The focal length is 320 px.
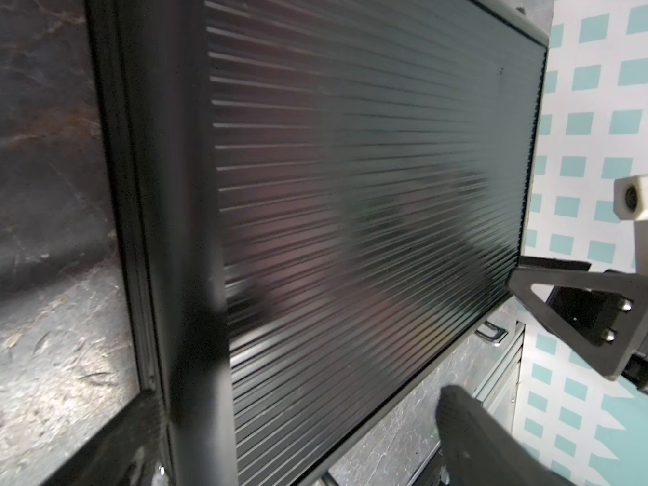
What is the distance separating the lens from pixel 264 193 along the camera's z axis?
0.101 m

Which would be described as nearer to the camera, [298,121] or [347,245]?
[298,121]

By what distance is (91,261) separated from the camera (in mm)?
117

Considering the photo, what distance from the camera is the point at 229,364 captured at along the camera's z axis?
0.101 metres

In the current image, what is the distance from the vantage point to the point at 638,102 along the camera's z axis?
0.465m

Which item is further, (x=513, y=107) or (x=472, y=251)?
(x=513, y=107)

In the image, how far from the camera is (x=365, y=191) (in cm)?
13.4

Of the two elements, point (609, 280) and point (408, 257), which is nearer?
point (408, 257)

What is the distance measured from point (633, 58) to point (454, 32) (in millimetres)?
479

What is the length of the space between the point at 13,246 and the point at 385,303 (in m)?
0.146

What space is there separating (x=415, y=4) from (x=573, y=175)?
20.87 inches

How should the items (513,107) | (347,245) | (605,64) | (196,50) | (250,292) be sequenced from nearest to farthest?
(196,50)
(250,292)
(347,245)
(513,107)
(605,64)

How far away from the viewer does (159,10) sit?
0.224 ft

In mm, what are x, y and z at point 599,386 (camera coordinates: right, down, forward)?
(453, 221, 587)

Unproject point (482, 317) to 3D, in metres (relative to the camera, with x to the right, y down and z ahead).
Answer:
(0.123, 0.053, 0.268)

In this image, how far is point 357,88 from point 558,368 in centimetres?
69.4

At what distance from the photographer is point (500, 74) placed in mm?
219

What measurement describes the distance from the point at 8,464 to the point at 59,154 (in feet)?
0.345

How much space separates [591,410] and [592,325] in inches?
19.82

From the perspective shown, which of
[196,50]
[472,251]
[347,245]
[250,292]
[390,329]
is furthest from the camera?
[472,251]

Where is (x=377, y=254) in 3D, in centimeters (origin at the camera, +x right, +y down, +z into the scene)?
(2.3, 0.4, 14.7)

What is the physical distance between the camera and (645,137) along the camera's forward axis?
18.47 inches

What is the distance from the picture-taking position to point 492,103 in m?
0.219
